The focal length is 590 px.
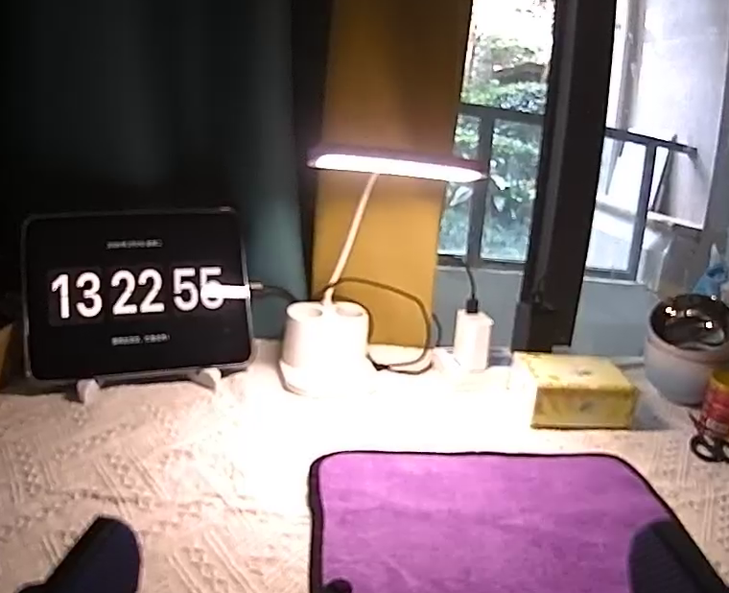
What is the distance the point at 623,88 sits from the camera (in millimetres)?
2604

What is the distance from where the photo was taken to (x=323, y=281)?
2.249 ft

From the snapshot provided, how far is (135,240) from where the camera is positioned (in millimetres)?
607

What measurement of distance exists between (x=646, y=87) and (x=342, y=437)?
8.736 ft

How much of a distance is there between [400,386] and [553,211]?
34.7cm

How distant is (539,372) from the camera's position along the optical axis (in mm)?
590

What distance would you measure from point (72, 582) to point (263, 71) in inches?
22.77

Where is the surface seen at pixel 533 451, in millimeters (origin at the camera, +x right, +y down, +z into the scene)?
(162, 146, 533)

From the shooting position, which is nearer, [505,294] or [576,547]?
[576,547]

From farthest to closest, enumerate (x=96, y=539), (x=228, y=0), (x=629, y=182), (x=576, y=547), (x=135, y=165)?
(x=629, y=182) > (x=135, y=165) > (x=228, y=0) > (x=576, y=547) > (x=96, y=539)

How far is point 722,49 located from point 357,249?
228.6cm

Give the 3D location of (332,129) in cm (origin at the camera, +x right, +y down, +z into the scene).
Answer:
(-3.4, -17.9, 60.9)

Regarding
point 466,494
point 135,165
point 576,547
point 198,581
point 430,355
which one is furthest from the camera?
point 430,355

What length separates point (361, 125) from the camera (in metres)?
0.604

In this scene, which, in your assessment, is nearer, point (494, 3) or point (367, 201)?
point (367, 201)

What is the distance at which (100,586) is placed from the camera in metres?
0.087

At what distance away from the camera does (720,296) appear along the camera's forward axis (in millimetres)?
667

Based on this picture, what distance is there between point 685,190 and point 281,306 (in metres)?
2.288

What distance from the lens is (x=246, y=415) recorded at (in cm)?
55.1

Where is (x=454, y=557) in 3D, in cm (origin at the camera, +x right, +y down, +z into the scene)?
(6.2, 17.9, 37.4)

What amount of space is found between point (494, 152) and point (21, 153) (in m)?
2.055

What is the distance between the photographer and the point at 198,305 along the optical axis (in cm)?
62.4
